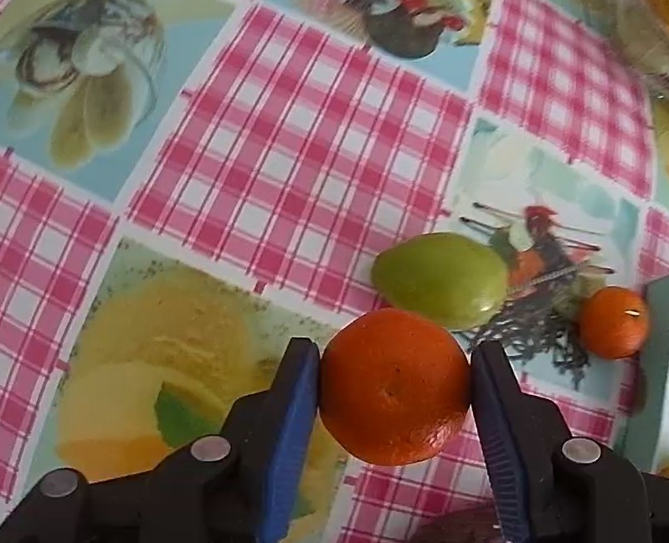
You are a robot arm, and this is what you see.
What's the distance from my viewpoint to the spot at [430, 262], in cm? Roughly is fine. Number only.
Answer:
18
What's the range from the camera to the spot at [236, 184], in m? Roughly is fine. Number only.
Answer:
0.20
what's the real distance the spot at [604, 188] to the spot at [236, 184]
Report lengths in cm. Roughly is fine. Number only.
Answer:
19
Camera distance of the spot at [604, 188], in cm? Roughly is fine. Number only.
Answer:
25
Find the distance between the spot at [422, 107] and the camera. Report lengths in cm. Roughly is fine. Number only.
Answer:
23
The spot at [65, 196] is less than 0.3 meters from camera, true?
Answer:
yes
